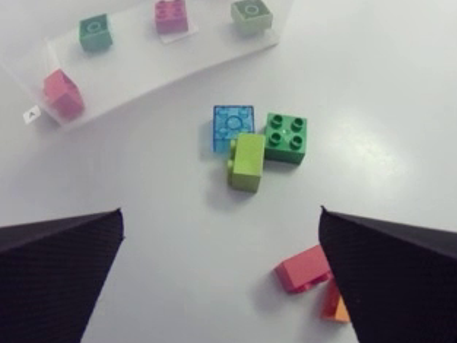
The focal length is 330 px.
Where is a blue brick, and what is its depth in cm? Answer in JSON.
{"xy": [231, 114], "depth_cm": 25.7}
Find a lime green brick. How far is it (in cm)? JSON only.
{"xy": [251, 13], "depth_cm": 26.0}
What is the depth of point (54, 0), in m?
0.159
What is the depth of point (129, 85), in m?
0.269
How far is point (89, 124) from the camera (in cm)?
27.6
